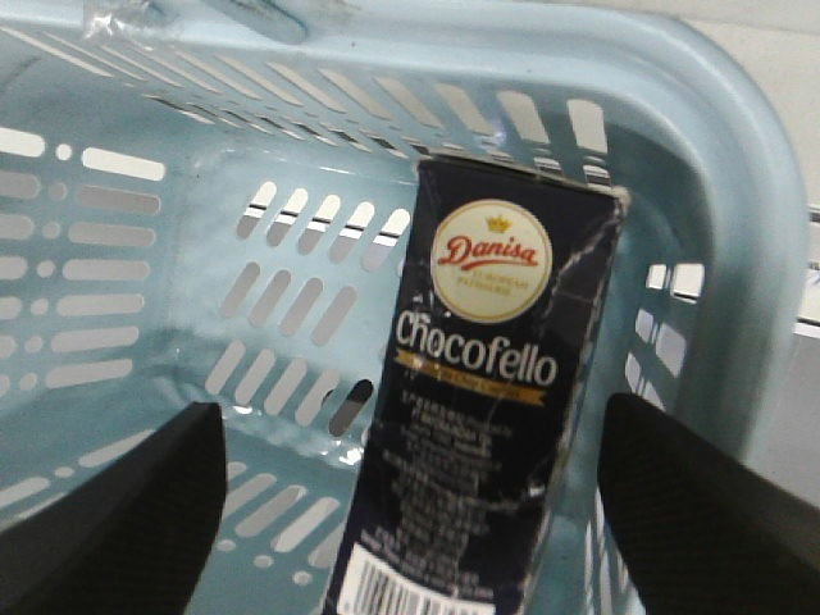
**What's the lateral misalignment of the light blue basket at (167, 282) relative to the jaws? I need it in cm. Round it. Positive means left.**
12

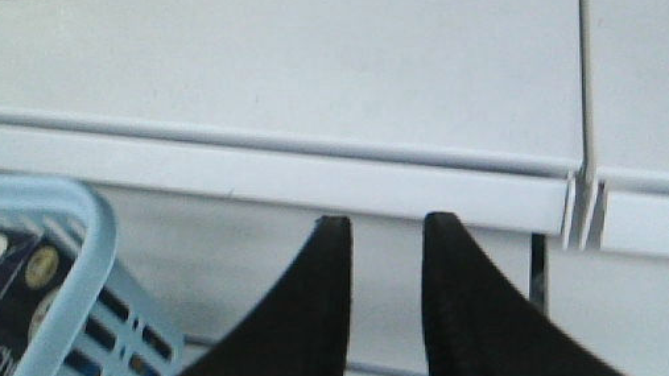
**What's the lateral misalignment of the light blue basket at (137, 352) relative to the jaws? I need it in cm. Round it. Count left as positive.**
13

